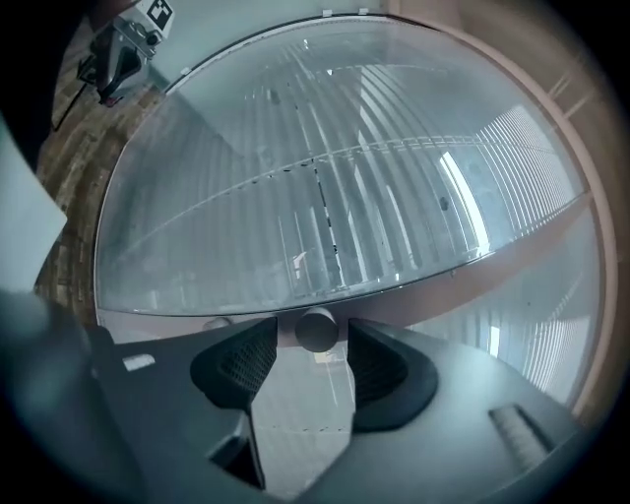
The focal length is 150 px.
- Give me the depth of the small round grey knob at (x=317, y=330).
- 3.7 inches
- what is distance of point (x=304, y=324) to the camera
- 3.8 inches
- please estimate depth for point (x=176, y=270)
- 6.6 inches
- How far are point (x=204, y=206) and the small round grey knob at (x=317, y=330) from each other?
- 8.5 inches
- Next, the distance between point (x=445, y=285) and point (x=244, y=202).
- 8.7 inches
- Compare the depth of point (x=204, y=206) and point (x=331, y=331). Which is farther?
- point (x=204, y=206)
